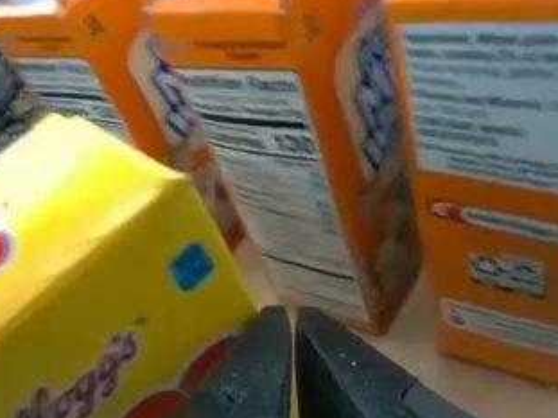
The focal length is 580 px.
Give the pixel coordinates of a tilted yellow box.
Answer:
[180, 386]

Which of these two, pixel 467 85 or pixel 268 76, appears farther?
pixel 268 76

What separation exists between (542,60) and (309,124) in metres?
0.052

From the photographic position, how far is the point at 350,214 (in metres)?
0.157

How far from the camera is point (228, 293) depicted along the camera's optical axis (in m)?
0.097

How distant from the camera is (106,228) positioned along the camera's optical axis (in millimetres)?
80

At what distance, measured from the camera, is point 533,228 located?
124 mm

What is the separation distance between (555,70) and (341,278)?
0.095m

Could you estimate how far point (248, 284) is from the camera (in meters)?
0.227

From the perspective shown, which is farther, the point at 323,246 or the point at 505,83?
the point at 323,246

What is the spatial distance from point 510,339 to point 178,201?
0.112m

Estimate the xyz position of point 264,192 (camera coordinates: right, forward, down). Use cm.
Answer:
(-0.4, 16.4, -0.4)

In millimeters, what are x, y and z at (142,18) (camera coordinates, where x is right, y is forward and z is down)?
(-42, 178, -58)

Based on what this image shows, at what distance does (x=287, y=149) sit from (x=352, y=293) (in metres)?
0.059

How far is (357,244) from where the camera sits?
0.165 metres

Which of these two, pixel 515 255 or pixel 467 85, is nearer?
pixel 467 85

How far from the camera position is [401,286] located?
0.195 meters

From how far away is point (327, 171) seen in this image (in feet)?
0.476
